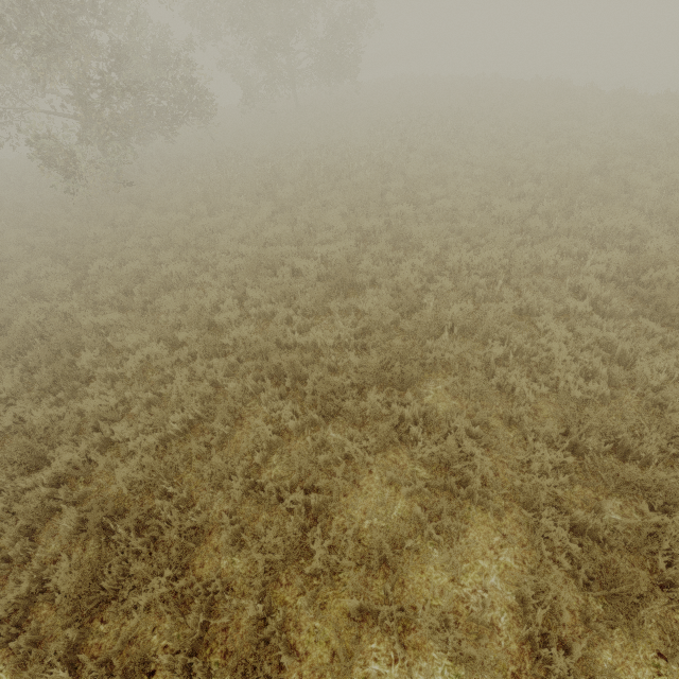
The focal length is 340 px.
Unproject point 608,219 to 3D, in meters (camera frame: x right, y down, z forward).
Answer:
(6.05, -2.71, 7.64)

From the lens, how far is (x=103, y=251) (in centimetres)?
1095

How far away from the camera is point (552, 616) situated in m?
3.04

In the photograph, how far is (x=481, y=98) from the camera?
18.4 m

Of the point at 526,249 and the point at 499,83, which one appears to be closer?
the point at 526,249

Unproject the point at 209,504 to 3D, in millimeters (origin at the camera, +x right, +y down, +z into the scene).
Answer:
(-1747, 2217, 4562)

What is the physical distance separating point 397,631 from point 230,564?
200 cm

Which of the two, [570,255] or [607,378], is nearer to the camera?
[607,378]

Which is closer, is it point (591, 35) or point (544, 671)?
point (544, 671)

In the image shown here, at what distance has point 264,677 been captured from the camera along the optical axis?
125 inches

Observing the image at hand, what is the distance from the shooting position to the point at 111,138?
1357cm

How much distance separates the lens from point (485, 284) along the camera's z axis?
6.88m

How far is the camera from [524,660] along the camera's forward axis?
3119 mm

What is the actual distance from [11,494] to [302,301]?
5459mm

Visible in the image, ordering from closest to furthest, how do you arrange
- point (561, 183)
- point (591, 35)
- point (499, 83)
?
point (561, 183) → point (499, 83) → point (591, 35)

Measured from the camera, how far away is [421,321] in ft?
20.0

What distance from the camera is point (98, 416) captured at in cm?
577

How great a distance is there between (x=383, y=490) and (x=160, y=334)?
5.67 meters

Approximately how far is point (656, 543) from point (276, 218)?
11.0 metres

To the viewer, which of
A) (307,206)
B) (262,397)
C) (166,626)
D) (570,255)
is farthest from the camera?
(307,206)

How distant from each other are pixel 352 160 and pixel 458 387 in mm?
11412

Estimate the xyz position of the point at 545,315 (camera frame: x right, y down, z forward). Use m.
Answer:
(3.66, -0.42, 6.02)

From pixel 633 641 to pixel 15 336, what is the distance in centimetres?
1094
